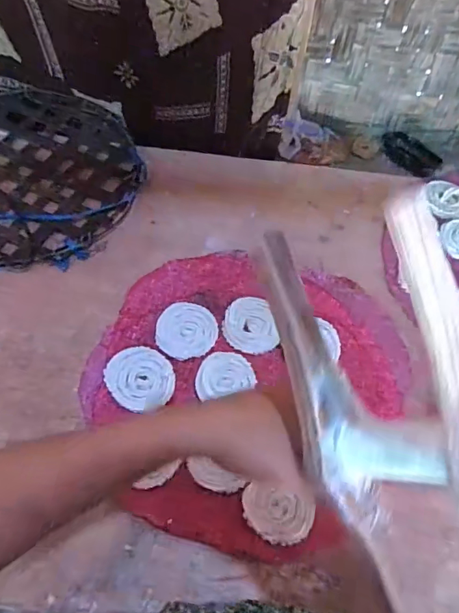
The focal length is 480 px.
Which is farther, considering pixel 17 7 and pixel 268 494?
pixel 17 7

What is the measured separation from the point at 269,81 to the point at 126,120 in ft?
0.844

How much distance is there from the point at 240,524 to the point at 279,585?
0.069m

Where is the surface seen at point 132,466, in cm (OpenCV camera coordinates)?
(-6.5, 10.7, 31.7)

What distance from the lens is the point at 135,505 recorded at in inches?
19.86

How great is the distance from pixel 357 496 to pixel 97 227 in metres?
0.525

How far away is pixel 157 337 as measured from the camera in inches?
23.81

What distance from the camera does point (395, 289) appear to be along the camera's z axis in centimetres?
68.5

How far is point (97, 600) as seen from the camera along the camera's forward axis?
0.468m

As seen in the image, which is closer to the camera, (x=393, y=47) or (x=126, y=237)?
(x=126, y=237)

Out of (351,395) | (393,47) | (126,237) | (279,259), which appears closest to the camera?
(279,259)

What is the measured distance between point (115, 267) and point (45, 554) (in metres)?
0.363

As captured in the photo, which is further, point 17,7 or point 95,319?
point 17,7

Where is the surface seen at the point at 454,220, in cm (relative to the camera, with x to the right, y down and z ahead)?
(35.2, -13.4, 74.0)

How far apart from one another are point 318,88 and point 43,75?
19.09 inches

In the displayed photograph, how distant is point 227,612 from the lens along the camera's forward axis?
1.337ft

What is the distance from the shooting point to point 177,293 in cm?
63.9

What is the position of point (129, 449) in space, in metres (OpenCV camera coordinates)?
(-0.066, 0.095, 0.313)

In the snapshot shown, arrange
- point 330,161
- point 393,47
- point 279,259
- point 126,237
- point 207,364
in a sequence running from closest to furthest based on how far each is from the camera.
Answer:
point 279,259
point 207,364
point 126,237
point 393,47
point 330,161

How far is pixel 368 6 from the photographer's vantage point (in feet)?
2.477

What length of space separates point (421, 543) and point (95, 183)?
633 millimetres

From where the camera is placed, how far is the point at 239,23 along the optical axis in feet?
2.127

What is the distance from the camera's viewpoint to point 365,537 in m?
0.300
